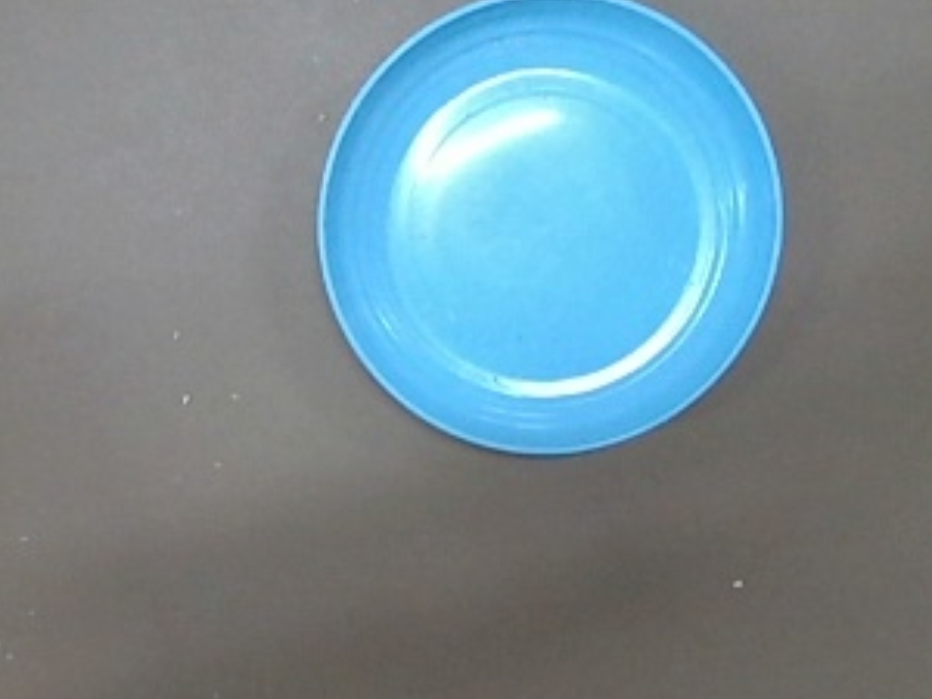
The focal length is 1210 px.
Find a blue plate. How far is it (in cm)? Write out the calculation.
Pixel: (554, 212)
Opposite edges: (386, 386), (716, 57)
Size in the image = sqrt((716 - 386)^2 + (386 - 57)^2) = 466 px
Physical size: about 19.9 cm
Depth = focal length * physical size / size in the image = 1210 * 19.9 / 466 = 51.7 cm
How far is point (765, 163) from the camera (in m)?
0.513
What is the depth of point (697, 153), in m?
0.524
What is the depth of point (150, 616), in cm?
57.4
